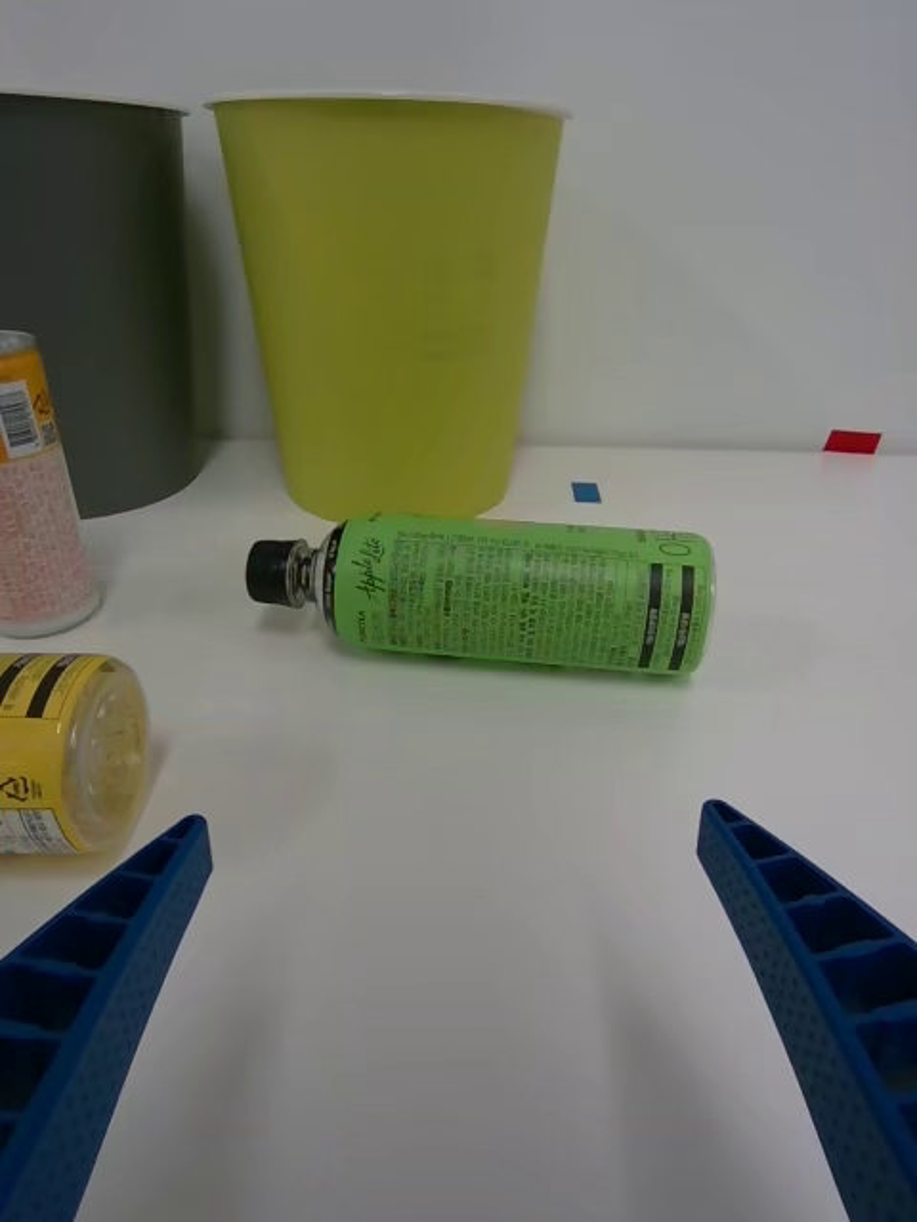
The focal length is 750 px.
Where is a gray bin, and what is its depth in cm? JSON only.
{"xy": [86, 298], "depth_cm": 42.0}
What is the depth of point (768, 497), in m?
0.538
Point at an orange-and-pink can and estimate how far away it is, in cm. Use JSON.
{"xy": [41, 506], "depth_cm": 33.3}
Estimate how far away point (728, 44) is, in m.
0.477
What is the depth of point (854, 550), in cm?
46.6
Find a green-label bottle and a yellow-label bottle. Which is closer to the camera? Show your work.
Green-label bottle: at (503, 590), depth ≈ 31.3 cm
Yellow-label bottle: at (63, 749), depth ≈ 21.6 cm
Comparison: 21.6 < 31.3
Closer: yellow-label bottle
